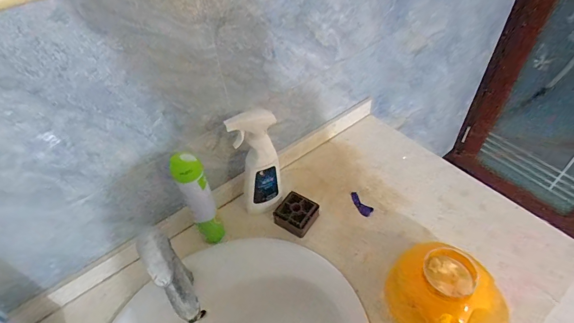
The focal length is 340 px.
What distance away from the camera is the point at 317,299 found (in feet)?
2.135

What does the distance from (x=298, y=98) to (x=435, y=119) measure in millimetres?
1017

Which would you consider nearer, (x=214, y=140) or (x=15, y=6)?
(x=15, y=6)

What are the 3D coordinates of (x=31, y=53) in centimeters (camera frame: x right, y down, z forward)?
(-31.4, -13.3, 42.1)

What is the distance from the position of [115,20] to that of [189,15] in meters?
0.112

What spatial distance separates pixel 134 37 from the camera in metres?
0.489

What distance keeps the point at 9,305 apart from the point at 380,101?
105.6 centimetres

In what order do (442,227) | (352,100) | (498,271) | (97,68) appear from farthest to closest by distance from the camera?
(352,100), (442,227), (498,271), (97,68)

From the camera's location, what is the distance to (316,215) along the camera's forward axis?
766mm

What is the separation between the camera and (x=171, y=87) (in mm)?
577

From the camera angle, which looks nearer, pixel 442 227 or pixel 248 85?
pixel 248 85

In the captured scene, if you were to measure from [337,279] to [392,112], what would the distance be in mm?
730

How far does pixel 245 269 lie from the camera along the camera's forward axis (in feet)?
2.252

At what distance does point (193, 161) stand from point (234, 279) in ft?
0.850

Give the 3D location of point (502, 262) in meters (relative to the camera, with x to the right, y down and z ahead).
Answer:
(0.433, 0.204, 0.688)

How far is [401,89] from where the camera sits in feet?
3.963

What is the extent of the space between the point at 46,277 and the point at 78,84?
381mm

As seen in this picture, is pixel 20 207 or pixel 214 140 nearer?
pixel 20 207

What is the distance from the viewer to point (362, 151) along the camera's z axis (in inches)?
37.25

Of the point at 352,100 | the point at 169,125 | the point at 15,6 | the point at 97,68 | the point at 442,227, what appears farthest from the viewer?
the point at 352,100

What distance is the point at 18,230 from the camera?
21.26 inches

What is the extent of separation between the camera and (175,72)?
56.3 centimetres

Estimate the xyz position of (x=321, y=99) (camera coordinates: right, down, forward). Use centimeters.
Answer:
(8.9, -16.2, 89.6)
